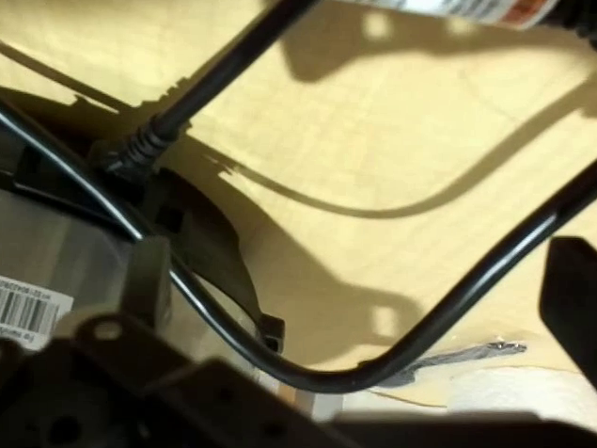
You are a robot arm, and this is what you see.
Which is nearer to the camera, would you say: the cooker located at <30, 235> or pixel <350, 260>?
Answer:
the cooker located at <30, 235>
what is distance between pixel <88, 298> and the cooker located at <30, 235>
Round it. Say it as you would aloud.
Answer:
three centimetres
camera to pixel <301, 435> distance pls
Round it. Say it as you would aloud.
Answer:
nine centimetres
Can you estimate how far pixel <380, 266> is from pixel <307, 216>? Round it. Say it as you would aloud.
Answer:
six centimetres
